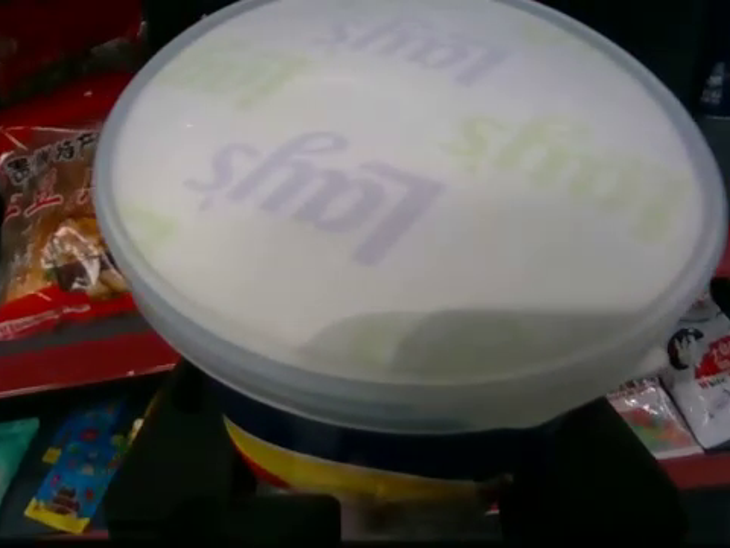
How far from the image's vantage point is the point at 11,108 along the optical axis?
19.24 inches

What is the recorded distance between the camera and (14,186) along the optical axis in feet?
1.507

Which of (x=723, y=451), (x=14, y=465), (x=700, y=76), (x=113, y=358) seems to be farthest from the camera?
(x=14, y=465)

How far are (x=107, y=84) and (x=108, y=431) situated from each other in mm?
583

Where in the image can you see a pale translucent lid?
[411,198]

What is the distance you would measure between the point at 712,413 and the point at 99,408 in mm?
943

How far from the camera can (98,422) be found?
0.811 metres

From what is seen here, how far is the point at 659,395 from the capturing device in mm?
687

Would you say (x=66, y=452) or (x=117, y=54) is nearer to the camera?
(x=117, y=54)

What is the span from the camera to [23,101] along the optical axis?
0.501 metres

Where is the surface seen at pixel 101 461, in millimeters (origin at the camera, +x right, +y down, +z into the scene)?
(-424, 303, 753)

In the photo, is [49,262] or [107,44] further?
[107,44]

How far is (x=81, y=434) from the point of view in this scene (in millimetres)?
794

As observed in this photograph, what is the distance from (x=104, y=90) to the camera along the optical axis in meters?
0.481

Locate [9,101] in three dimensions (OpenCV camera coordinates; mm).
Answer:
(-392, -192, 514)

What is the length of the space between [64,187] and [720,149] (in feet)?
1.912

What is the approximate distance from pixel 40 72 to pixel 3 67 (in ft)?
0.131

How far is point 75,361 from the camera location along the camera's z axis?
40.6 cm
